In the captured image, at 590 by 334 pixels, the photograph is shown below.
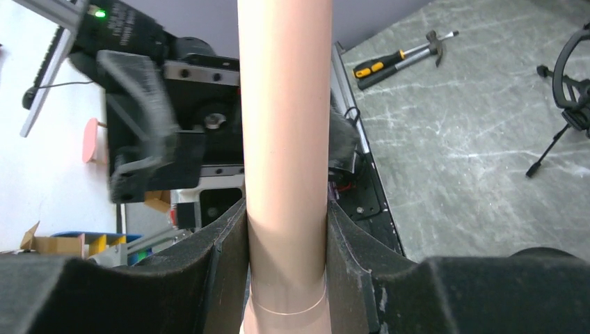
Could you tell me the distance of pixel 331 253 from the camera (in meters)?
0.104

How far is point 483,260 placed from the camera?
33mm

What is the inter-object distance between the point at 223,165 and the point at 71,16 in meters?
0.448

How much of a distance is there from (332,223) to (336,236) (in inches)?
0.51

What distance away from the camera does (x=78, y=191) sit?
2.221 metres

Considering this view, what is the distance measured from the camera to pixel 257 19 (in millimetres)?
96

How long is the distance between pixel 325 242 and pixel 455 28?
577 mm

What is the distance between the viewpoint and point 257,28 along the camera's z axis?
9.7 cm

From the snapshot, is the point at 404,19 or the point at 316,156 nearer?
the point at 316,156

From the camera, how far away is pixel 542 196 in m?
0.420

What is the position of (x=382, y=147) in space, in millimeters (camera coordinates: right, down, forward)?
(154, -35, 567)

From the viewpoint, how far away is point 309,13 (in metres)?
0.096

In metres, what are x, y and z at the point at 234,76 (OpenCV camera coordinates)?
(-0.044, -0.060, 0.202)

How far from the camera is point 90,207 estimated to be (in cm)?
224.1

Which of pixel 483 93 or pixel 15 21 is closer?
pixel 483 93

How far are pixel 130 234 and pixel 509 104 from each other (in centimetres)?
254.3

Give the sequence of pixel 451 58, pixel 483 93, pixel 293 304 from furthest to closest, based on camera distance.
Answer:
pixel 451 58
pixel 483 93
pixel 293 304
